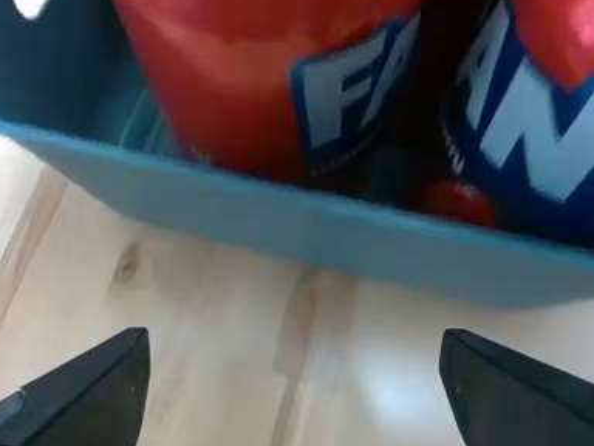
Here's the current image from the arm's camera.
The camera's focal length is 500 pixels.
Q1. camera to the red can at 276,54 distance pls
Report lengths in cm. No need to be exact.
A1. Around 9 cm

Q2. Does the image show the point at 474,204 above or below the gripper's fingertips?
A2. Above

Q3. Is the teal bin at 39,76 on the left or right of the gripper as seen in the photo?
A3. Left

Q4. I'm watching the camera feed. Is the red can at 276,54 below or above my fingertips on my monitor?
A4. Above

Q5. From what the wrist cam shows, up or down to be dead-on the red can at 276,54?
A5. Up

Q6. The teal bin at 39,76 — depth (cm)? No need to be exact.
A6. Around 15 cm

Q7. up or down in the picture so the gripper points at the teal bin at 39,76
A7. Up

